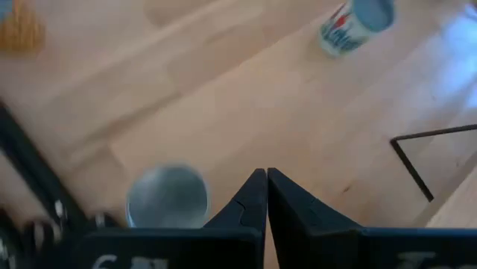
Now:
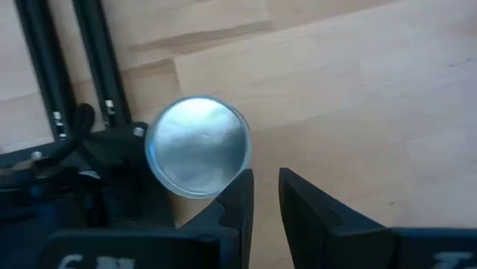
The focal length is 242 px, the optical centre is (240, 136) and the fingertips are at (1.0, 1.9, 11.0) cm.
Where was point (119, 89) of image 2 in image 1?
[64, 191]
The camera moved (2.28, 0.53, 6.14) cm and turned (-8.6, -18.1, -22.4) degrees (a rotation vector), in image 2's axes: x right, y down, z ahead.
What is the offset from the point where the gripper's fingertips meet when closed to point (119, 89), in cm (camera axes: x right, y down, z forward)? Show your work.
Same point in image 1: (64, 191)
Lens distortion: small
Without the rotation = (64, 191) rotated by (8.6, 18.1, 22.4) degrees = (161, 103)
Disparity in x = 161 - 119 = 42 px
Pixels from centre = 161 - 240 = -79 px
Depth = (focal length · move right - pixels from centre · move ahead) / disparity = (242 · 2.28 - (-79) · 6.14) / 42 = (551.76 - (-485.06)) / 42 = 1036.82 / 42 = 24.7 cm
Right of the camera = (x - centre x) · depth / focal length = (119 - 240) · 24.7 / 242 = -12.3 cm
Down from the camera = (y - centre y) · depth / focal length = (89 - 136) · 24.7 / 242 = -4.8 cm
Offset = (right, down, depth) - fingertips = (-12.3, -4.8, 24.7) - (1.0, 1.9, 11.0) = (-13.3, -6.7, 13.7) cm
Between the fingers? no
